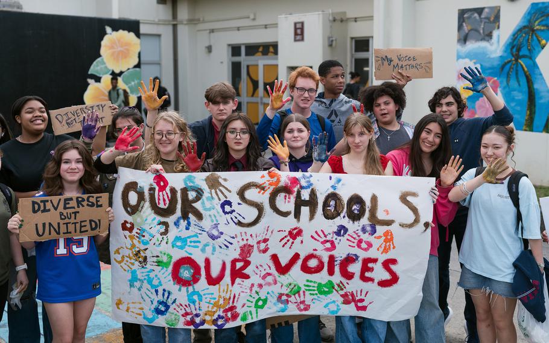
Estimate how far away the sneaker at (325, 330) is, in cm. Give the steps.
Opposite edges: (320, 317), (324, 342)
True size parallel to the image plane: about 20.0 cm
Size in pixels = sqrt((324 - 320)^2 + (342 - 317)^2) = 25 px
Focal length: about 600 px
Depth = focal length * true size / size in pixels = 600 * 20.0 / 25 = 480.0 cm
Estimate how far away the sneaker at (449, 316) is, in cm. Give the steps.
Opposite edges: (449, 306), (445, 325)
True size parallel to the image plane: about 15.2 cm
Size in pixels = sqrt((449 - 445)^2 + (325 - 306)^2) = 19 px
Depth = focal length * true size / size in pixels = 600 * 15.2 / 19 = 480.0 cm
